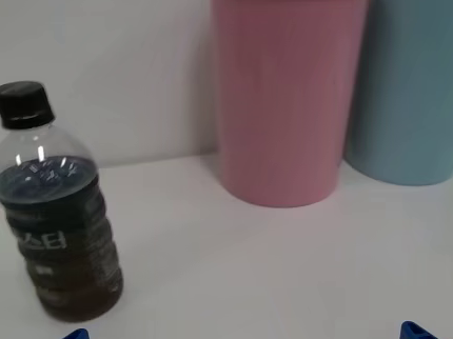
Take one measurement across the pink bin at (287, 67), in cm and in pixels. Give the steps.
Real size ≈ 14.5 cm
Edge pixels: (218, 91), (352, 91)
Apparent size = 352 − 218 = 134 px
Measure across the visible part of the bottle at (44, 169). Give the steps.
Real size ≈ 18.4 cm
Edge pixels: (23, 81), (80, 320)
Apparent size = √((80 − 23)² + (320 − 81)²) = 246 px
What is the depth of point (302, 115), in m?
0.42
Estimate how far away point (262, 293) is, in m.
0.37
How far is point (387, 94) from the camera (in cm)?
48.4
